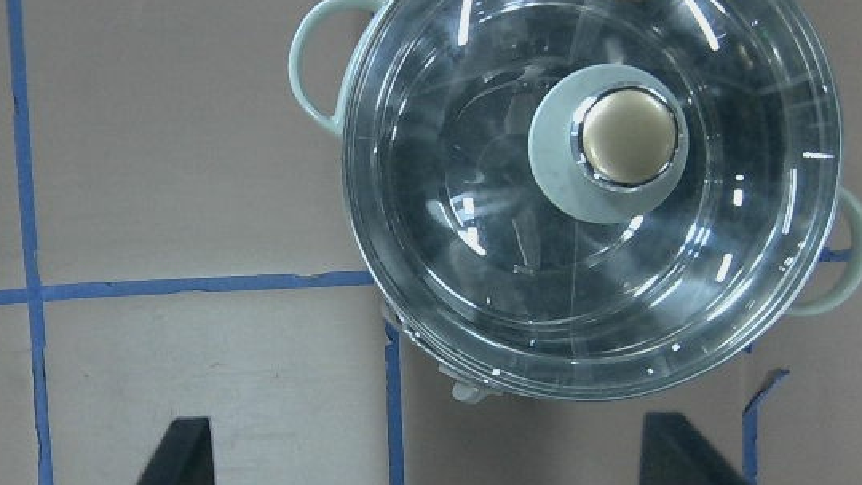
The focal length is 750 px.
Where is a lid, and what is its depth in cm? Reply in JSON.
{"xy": [594, 126], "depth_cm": 30.0}
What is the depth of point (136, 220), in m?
0.49
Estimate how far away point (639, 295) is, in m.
0.42
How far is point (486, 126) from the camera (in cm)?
43.8
